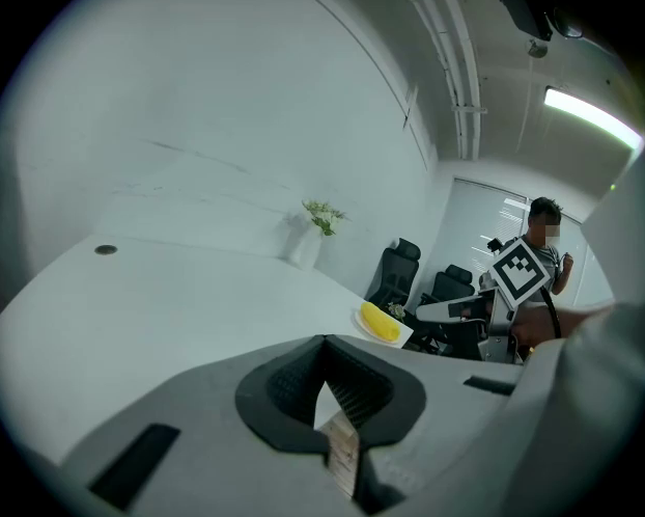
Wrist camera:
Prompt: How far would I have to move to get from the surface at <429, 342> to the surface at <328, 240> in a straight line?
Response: 1.746 m.

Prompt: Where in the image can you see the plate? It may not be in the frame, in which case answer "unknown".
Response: <373, 333>

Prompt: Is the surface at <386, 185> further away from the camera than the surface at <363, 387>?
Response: Yes.

